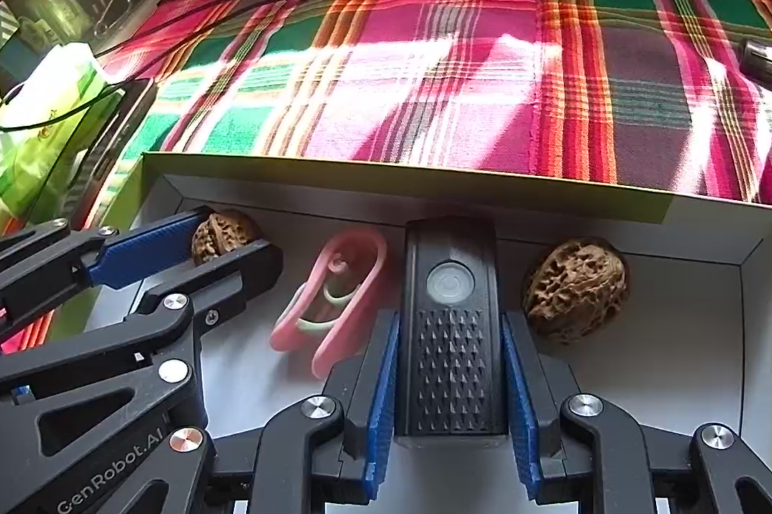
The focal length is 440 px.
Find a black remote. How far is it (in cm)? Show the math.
Position in the image: (450, 369)
Endpoints: (401, 329), (498, 325)
Size in pixels = sqrt((498 - 401)^2 + (329 - 325)^2) = 97 px
True size: about 2.5 cm
Distance = focal length * true size / size in pixels = 440 * 2.5 / 97 = 11.3 cm
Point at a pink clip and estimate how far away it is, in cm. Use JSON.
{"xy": [347, 276], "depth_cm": 13.3}
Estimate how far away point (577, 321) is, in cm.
10.8
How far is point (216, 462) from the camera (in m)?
0.064
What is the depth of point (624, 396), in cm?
11.3
